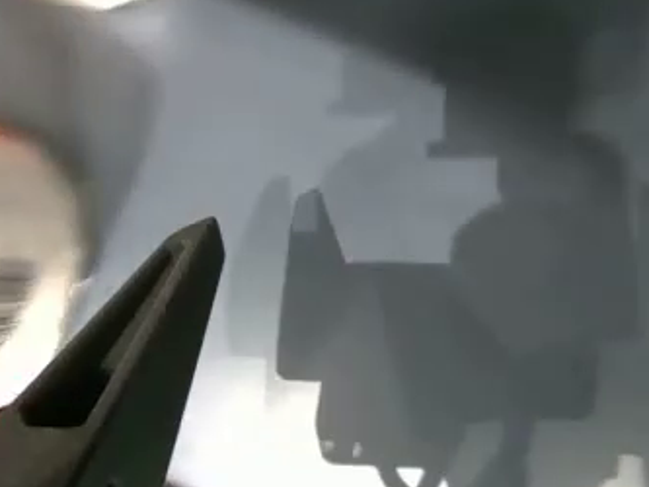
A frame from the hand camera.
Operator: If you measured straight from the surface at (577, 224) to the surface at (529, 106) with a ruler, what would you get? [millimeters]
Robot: approx. 38 millimeters
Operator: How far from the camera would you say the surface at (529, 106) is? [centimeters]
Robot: approx. 18.3 centimeters
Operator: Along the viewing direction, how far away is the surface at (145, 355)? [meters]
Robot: approx. 0.096 meters
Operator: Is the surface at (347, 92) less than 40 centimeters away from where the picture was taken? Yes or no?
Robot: yes
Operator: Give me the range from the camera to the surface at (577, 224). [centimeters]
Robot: approx. 17.5 centimeters
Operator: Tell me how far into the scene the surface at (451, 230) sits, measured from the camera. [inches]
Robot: approx. 7.2 inches
